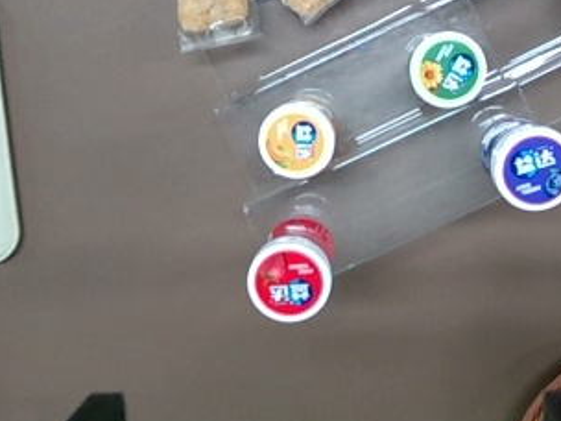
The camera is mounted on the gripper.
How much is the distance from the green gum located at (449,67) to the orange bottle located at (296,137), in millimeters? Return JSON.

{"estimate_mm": 122}

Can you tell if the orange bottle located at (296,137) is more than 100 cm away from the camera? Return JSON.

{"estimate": false}

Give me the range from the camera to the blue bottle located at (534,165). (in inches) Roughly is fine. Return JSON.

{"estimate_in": 17}

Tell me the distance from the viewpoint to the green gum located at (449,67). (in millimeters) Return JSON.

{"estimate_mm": 495}

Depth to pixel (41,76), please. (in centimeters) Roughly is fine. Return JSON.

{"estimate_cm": 71}

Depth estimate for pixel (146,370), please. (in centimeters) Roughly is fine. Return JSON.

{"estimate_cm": 76}

